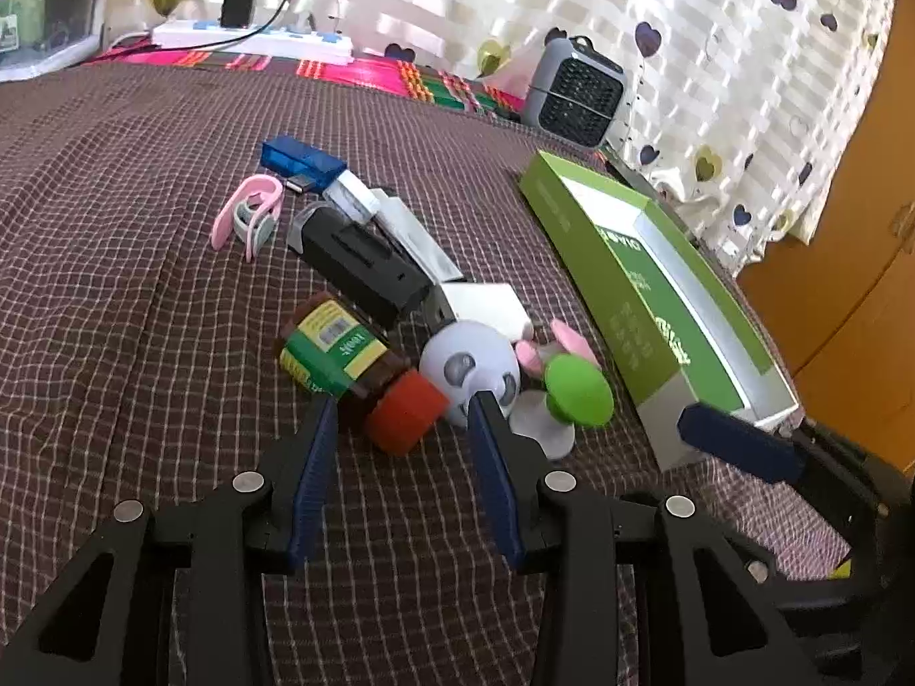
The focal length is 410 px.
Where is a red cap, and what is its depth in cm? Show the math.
Location: (409, 405)
Edge pixels: (376, 445), (431, 383)
Span in the image = √((431 - 376)² + (445 - 383)²) = 83 px
True span ≈ 2.6 cm
Distance from the camera = focal length · true span / span in the image = 410 · 2.6 / 83 = 12.8 cm
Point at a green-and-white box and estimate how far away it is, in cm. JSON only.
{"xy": [680, 338], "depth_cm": 23.8}
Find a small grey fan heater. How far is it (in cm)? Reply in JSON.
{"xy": [576, 88], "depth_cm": 40.1}
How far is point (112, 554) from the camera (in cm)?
5.0
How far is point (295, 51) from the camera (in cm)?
41.5
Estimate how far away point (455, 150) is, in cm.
33.3
